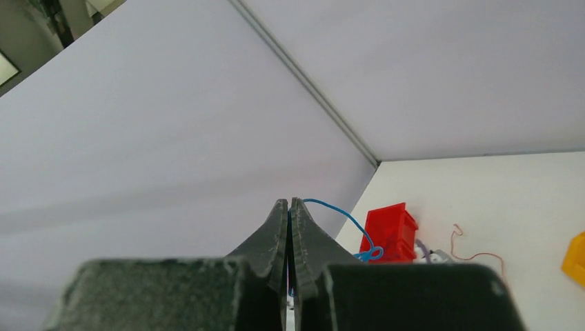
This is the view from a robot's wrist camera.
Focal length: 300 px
[INFO] point <478, 125> range from camera (centimetres): 76.8
[INFO] est. distance point <423, 13> to point <26, 248> (centimetres): 101.4
[INFO] nearer of point <272, 203> and point <423, 13>: point <423, 13>
